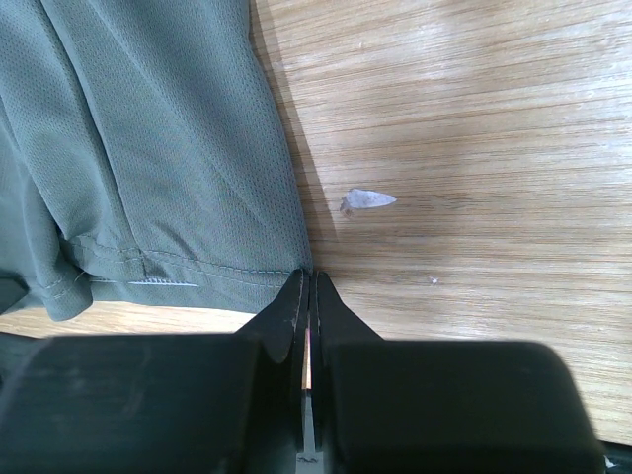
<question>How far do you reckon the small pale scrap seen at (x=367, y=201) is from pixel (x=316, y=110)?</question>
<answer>3.4 cm</answer>
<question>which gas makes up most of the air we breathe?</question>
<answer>nitrogen</answer>
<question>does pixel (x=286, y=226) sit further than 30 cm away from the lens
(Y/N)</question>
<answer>N</answer>
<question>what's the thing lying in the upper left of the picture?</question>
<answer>a grey-green piece of fabric</answer>
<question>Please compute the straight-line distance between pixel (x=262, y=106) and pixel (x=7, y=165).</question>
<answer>15.6 cm</answer>
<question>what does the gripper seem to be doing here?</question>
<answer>grasping the fabric's edge, maybe to fold it</answer>
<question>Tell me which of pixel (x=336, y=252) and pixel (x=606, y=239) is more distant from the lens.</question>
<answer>pixel (x=336, y=252)</answer>
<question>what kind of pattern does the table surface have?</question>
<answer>it has a light brown wood grain with streaks running roughly side to side.</answer>
